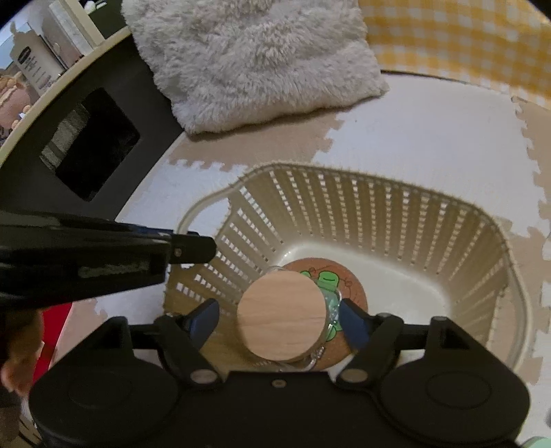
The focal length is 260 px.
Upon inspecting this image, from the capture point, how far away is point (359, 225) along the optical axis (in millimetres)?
194

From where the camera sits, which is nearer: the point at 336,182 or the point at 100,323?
the point at 336,182

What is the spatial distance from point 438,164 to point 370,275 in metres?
0.155

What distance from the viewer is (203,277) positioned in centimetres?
18.0

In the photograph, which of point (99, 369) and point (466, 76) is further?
point (466, 76)

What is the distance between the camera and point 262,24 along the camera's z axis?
0.782 feet

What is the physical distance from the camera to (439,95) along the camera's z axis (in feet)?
0.962

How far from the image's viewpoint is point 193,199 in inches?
13.41

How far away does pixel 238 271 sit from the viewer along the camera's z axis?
21.0cm

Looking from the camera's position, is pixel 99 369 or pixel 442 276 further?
pixel 442 276

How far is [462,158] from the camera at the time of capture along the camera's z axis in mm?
231

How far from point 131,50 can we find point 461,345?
0.540 meters

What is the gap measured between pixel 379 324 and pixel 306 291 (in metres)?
0.066

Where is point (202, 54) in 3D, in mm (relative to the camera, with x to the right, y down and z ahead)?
(-109, -254, 275)

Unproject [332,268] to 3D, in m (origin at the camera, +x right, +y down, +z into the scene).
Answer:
(0.043, 0.026, 0.213)

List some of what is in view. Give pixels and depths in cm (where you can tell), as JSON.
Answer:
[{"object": "round wooden lid", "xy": [281, 315]}, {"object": "green frog", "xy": [331, 279], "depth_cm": 20.9}]

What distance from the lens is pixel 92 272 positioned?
0.071 m
